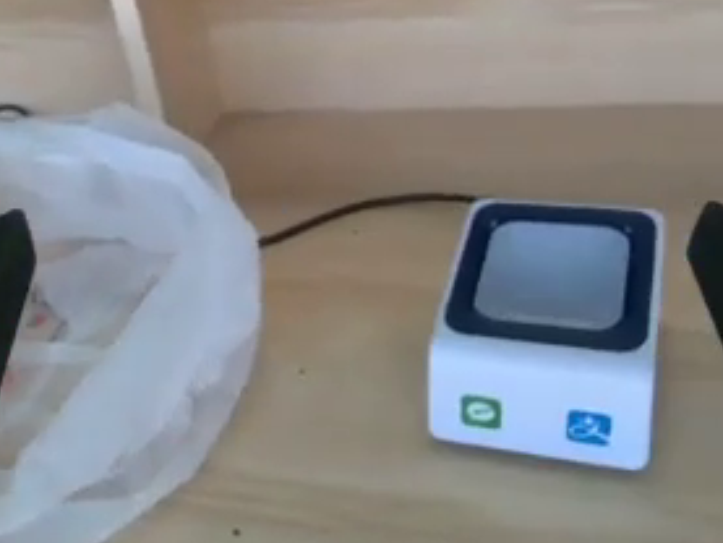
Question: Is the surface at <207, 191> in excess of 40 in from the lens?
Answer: no

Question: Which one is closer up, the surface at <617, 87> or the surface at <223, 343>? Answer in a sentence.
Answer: Between the surface at <617, 87> and the surface at <223, 343>, the one closer to the camera is the surface at <223, 343>.

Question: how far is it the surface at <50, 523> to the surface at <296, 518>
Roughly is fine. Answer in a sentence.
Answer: A string stretched from the surface at <50, 523> to the surface at <296, 518> would measure 4 in.

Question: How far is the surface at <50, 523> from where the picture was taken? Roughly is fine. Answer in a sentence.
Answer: The estimated depth of the surface at <50, 523> from the camera is 12 in.

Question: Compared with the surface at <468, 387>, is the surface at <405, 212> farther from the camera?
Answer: yes

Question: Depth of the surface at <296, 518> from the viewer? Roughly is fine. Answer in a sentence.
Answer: Looking through the camera, the surface at <296, 518> is about 14 in away.

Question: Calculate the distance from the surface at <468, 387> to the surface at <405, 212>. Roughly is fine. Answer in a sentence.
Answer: The 3D distance between the surface at <468, 387> and the surface at <405, 212> comes to 8 in.

